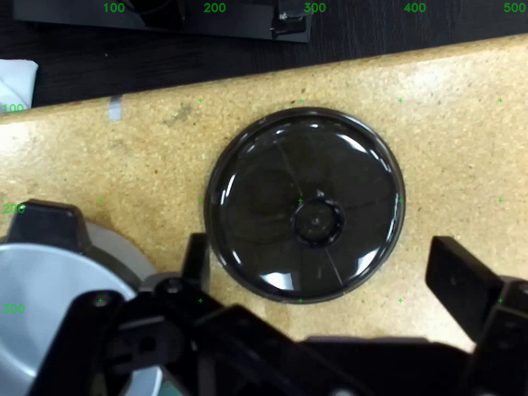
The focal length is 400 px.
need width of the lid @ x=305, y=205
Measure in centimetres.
~12.2 centimetres

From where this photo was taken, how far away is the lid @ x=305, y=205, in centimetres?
~24.4 centimetres

